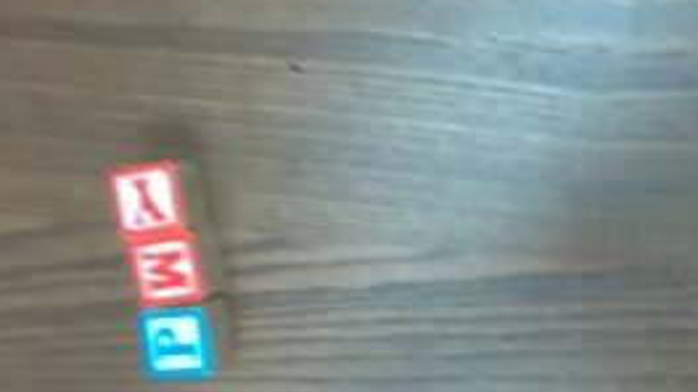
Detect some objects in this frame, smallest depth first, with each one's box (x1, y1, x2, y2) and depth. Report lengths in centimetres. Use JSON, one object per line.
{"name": "red letter block", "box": [114, 162, 188, 241], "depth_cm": 36.9}
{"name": "red letter block", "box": [130, 233, 209, 307], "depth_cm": 37.3}
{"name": "blue letter block", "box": [140, 307, 214, 379], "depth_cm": 37.8}

